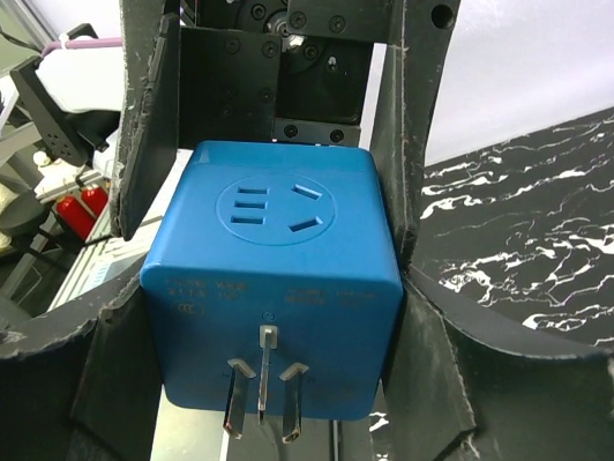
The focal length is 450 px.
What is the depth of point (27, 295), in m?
2.546
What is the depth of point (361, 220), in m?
0.114
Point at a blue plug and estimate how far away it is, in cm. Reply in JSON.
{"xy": [270, 281], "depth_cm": 9.9}
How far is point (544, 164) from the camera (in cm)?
61.5
